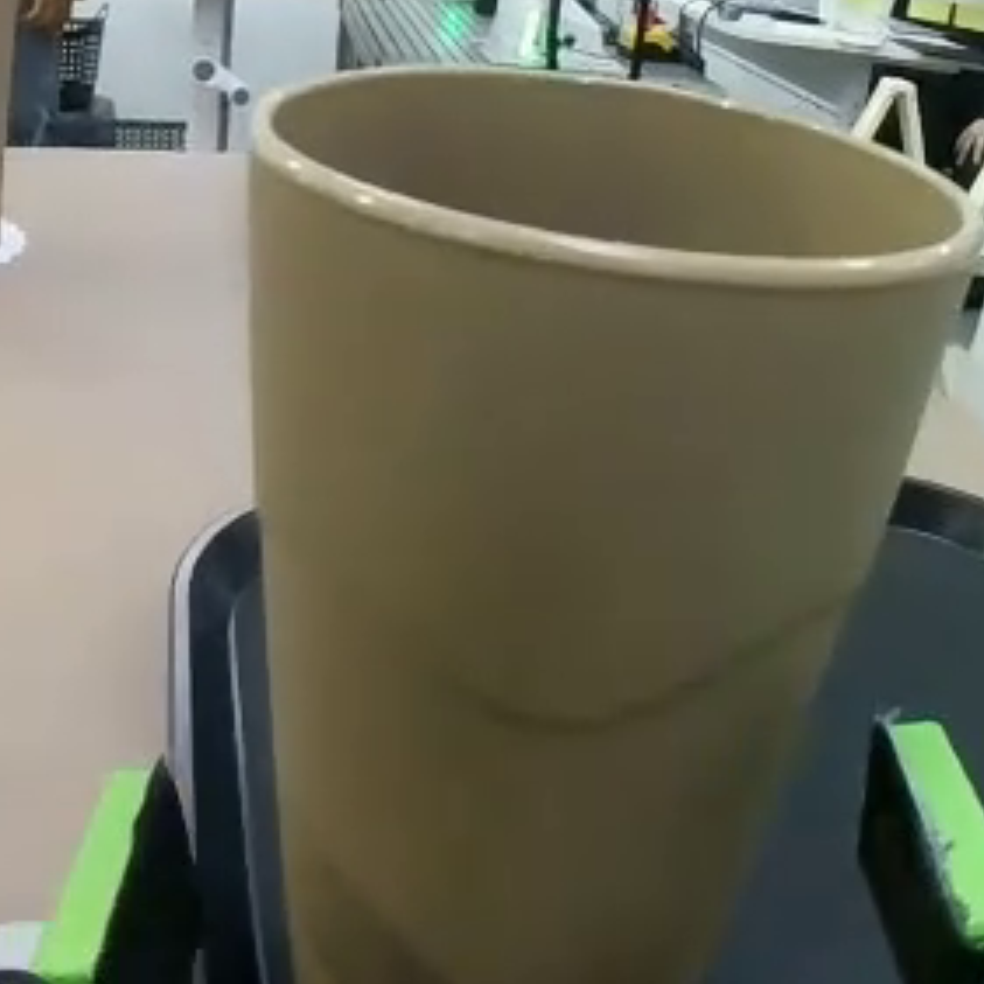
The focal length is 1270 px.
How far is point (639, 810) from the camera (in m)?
0.14
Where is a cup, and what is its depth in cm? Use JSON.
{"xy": [576, 614], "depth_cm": 12.4}
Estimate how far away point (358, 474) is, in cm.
12.7
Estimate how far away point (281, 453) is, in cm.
13.8
